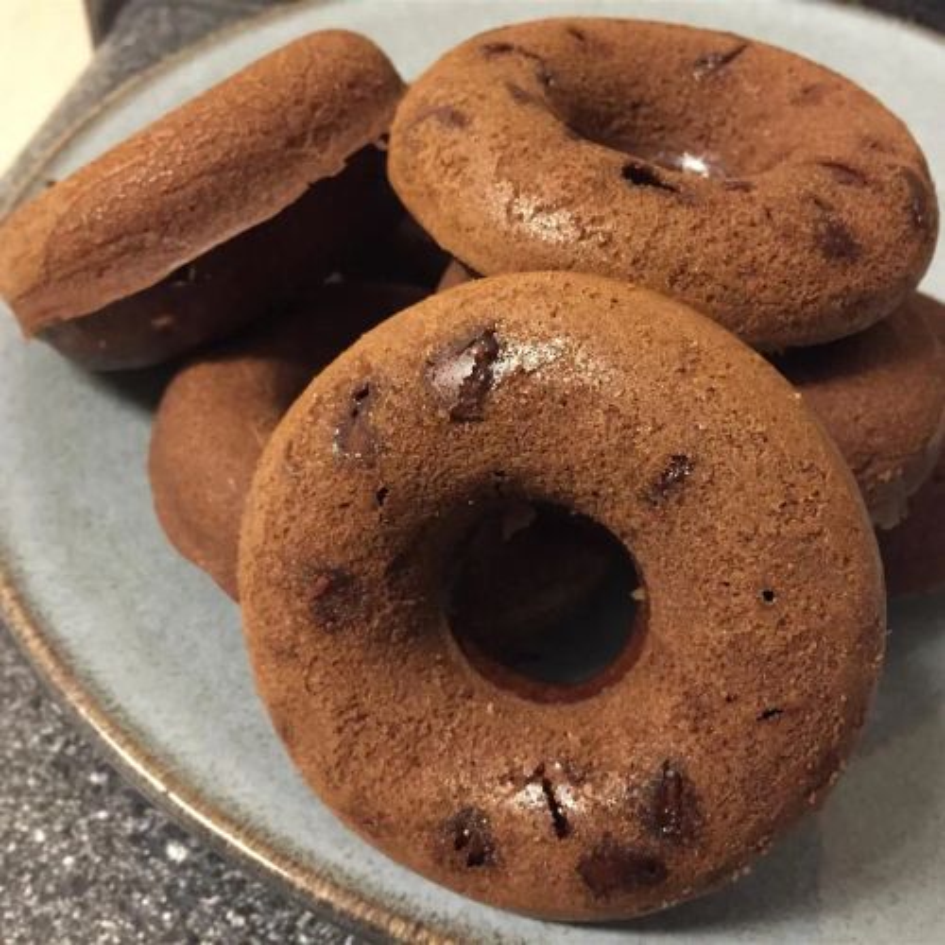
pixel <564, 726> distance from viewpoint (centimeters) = 22.8
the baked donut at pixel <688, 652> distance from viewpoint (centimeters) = 22.3
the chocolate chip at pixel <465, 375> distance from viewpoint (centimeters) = 22.3
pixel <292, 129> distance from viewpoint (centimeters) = 26.0
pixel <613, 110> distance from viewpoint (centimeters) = 26.4
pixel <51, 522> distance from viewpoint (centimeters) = 27.4
